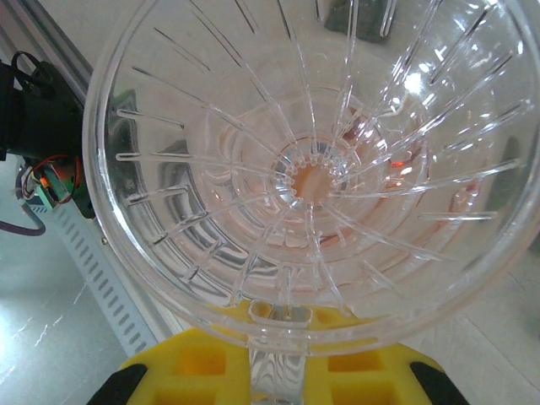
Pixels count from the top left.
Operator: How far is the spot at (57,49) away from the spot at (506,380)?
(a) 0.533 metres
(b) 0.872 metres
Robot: a
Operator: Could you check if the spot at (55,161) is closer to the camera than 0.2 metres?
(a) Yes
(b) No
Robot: b
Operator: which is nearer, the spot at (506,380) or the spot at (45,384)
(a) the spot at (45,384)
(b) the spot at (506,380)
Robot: b
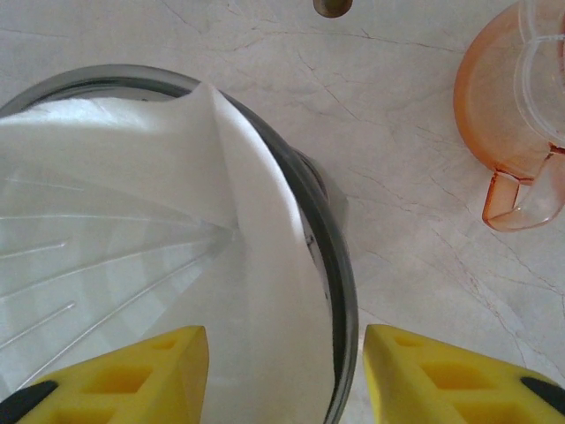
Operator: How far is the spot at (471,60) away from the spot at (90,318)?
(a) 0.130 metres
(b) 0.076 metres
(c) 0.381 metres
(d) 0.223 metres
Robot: d
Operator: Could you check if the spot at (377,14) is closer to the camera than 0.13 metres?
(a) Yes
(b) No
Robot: b
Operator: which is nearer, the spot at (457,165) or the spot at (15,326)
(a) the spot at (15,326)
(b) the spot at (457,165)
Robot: a
